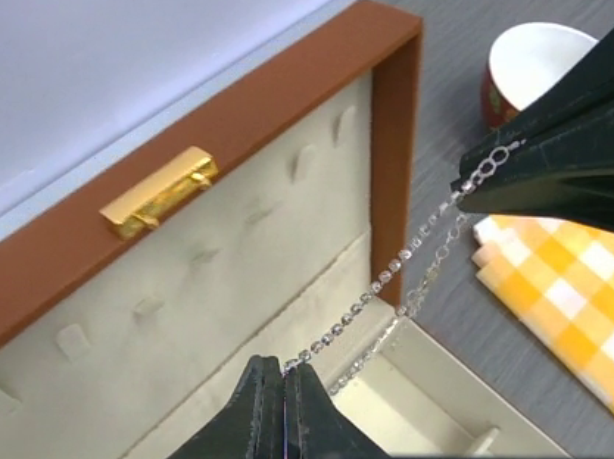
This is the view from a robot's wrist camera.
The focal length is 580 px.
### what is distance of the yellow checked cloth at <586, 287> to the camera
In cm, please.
approximately 42 cm

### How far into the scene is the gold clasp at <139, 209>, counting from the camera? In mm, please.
approximately 146 mm

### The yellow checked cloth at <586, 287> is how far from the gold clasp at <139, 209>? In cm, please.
approximately 37 cm

